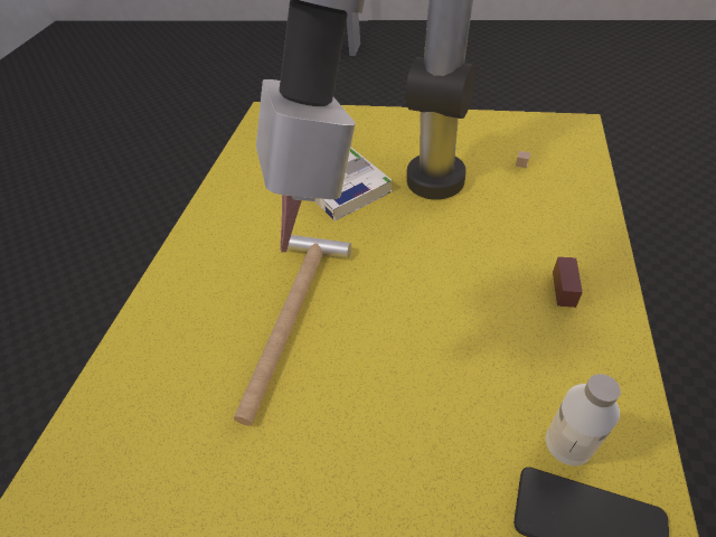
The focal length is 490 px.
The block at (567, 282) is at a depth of 27.6 inches.
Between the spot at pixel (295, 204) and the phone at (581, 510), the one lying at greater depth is the phone at (581, 510).
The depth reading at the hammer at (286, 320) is 27.9 inches.
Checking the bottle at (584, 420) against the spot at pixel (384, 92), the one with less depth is the bottle at (584, 420).
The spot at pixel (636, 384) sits 24.7 inches from the camera.
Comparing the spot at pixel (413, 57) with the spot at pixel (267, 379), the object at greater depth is the spot at pixel (413, 57).
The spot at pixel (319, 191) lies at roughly 14.4 inches from the camera.
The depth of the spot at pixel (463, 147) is 39.3 inches.
